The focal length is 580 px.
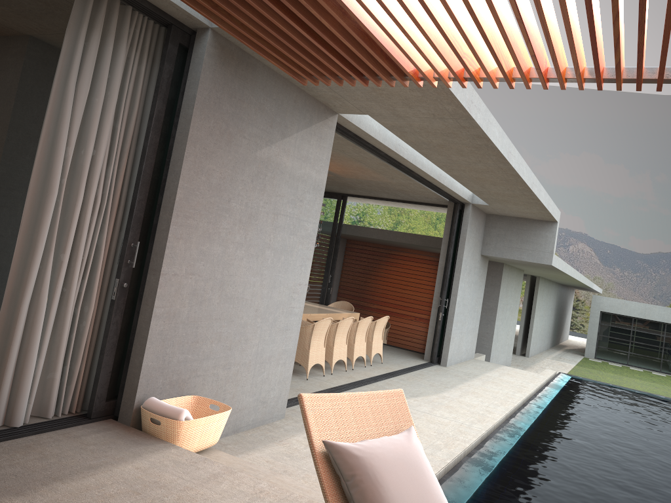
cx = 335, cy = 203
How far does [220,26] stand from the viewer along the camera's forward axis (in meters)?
3.78

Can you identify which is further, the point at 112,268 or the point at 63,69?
the point at 112,268

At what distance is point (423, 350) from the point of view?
16.1 m

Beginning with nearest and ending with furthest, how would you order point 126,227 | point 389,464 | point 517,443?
1. point 389,464
2. point 126,227
3. point 517,443

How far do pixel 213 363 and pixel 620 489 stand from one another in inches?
163

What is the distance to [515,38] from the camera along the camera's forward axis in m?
3.36

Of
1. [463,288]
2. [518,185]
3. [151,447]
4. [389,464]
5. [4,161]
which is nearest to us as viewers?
[389,464]

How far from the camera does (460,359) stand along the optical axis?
12232mm

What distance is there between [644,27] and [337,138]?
503 cm

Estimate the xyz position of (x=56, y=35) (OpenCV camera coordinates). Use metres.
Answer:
(-2.52, -1.52, 5.24)

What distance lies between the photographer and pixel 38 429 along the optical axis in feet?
12.2

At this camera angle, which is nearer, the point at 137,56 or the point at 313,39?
the point at 313,39

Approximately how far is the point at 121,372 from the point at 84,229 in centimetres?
111

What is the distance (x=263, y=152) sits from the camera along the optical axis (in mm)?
5156

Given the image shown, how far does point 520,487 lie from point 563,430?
114 inches

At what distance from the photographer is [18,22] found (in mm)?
5075

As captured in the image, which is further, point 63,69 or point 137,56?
point 137,56

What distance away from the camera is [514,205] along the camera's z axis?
10.9 meters

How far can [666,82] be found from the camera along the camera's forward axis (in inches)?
139

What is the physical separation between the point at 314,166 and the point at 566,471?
4028mm

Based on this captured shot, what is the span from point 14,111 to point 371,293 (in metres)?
12.9

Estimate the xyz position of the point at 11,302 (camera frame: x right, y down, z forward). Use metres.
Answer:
(-2.08, 0.64, 3.72)

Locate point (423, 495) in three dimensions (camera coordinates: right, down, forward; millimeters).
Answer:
(364, 1207, 2389)
